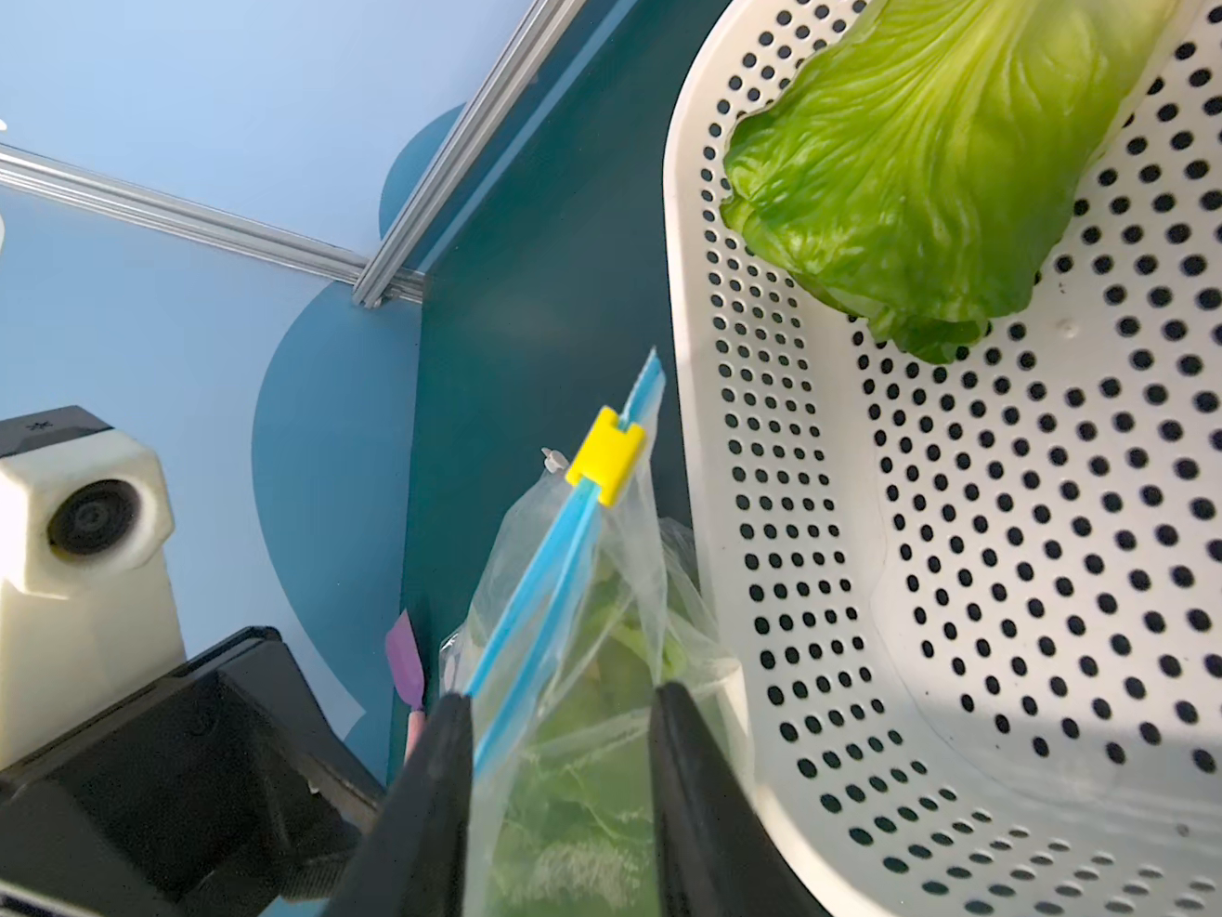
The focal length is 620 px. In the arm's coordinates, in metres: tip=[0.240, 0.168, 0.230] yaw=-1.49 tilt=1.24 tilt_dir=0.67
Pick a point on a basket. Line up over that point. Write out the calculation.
Basket: pixel (1070, 561)
Going straight down, the gripper lands at: (1151, 720)
Offset right in the picture ≈ -0.007 m
Offset up in the picture ≈ 0.047 m
Picture right, in the arm's axes = (cos(yaw), sin(yaw)) = (cos(-1.49), sin(-1.49)) = (0.081, -0.997)
Picture up, in the arm's axes = (-sin(yaw), cos(yaw)) = (0.997, 0.081)
Move = offset right * picture right + offset up * picture up = -0.007 * (0.081, -0.997) + 0.047 * (0.997, 0.081) = (0.046, 0.011) m
Target = tip + move = (0.240, 0.168) + (0.046, 0.011) = (0.286, 0.179) m
Distance to move = sqrt(0.046^2 + 0.011^2) = 0.047 m
Lined up to begin with (within 0.02 m)? 0.047 >= 0.02, so no
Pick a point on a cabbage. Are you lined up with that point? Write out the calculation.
Cabbage: pixel (908, 170)
Going straight down, the gripper lands at: (1151, 720)
Offset right in the picture ≈ 0.017 m, after correcting for the viewing angle (in raw pixels, the point is left of the landing spot)
Offset up in the picture ≈ 0.149 m
Picture right, in the arm's axes = (cos(yaw), sin(yaw)) = (cos(-1.49), sin(-1.49)) = (0.081, -0.997)
Picture up, in the arm's axes = (-sin(yaw), cos(yaw)) = (0.997, 0.081)
Move = offset right * picture right + offset up * picture up = 0.017 * (0.081, -0.997) + 0.149 * (0.997, 0.081) = (0.150, -0.005) m
Target = tip + move = (0.240, 0.168) + (0.150, -0.005) = (0.390, 0.163) m
Distance to move = sqrt(0.150^2 + (-0.005)^2) = 0.150 m
Lined up (within 0.02 m)? 0.150 >= 0.02, so no
